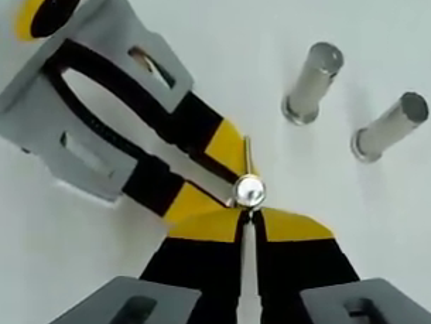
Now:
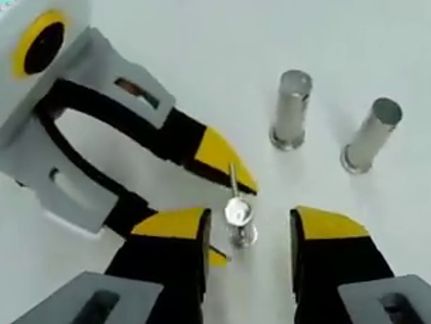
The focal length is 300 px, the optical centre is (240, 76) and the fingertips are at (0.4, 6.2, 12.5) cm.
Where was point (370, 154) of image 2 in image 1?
[383, 146]
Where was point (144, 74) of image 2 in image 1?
[163, 46]
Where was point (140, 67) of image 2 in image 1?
[159, 36]
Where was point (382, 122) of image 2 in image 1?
[407, 118]
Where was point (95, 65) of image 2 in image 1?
[111, 30]
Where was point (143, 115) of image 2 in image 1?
[156, 95]
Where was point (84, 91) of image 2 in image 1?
[96, 58]
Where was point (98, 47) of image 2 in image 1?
[116, 8]
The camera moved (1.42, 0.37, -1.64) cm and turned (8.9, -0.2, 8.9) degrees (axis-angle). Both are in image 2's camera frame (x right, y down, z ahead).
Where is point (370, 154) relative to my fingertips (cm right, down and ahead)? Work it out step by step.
Match in image 1: (383, 146)
Lens distortion: too large to triangulate
Depth ≈ 18.0 cm
Right of the camera ≈ 8.6 cm
Down from the camera ≈ 5.1 cm
Offset = (right, down, depth) - fingertips = (8.6, 5.1, 18.0) - (0.4, 6.2, 12.5) = (8.2, -1.1, 5.5) cm
Is that point where the fingertips would close? no
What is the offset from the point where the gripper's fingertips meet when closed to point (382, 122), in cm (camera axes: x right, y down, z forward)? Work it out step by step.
Match in image 1: (407, 118)
Lens distortion: too large to triangulate
Depth ≈ 15.3 cm
Right of the camera ≈ 7.9 cm
Down from the camera ≈ 2.6 cm
Offset = (right, down, depth) - fingertips = (7.9, 2.6, 15.3) - (0.4, 6.2, 12.5) = (7.5, -3.6, 2.8) cm
Is that point where the fingertips would close? no
